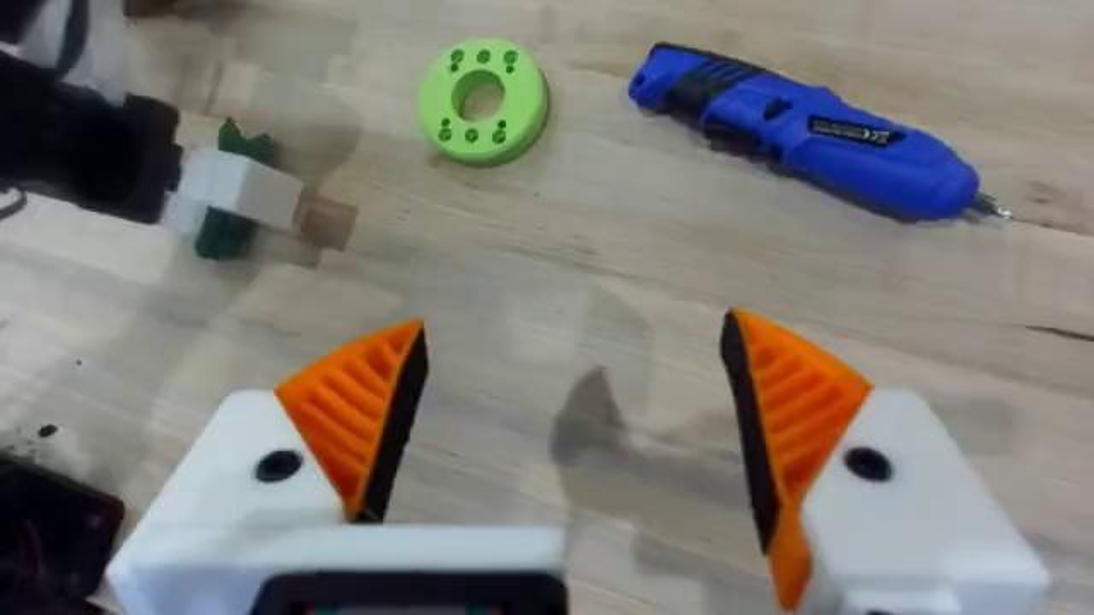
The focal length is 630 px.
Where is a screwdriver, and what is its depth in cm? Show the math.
Pixel: (804, 132)
Edge pixels: (639, 65), (1007, 214)
Size in pixels = sqrt((1007 - 639)**2 + (214 - 65)**2) = 397 px
Physical size ~ 23.3 cm
Distance = focal length * physical size / size in pixels = 630 * 23.3 / 397 = 37.0 cm
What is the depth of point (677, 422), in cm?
38.4
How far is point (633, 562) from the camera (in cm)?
37.6
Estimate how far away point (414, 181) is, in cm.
44.8
